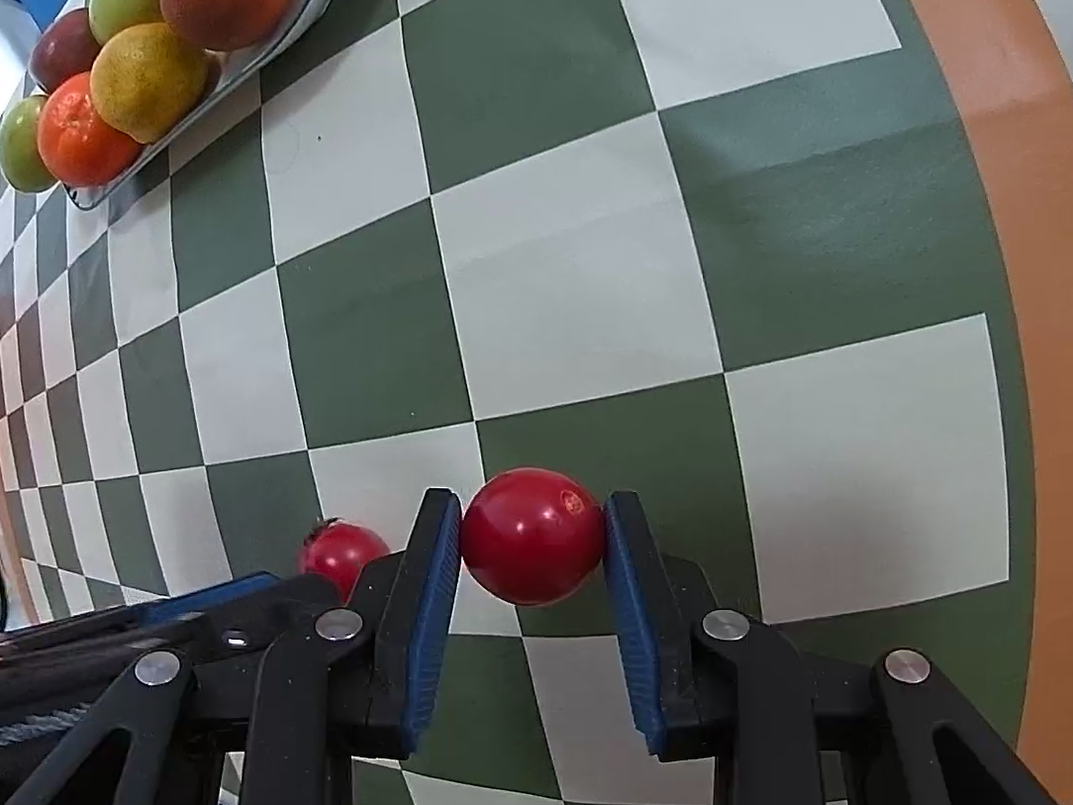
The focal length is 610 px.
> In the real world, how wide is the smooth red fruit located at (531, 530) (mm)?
28 millimetres
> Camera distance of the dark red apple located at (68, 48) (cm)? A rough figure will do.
24 centimetres
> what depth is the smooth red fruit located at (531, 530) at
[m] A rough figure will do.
0.12 metres
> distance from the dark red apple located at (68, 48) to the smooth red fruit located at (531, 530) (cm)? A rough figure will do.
36 centimetres
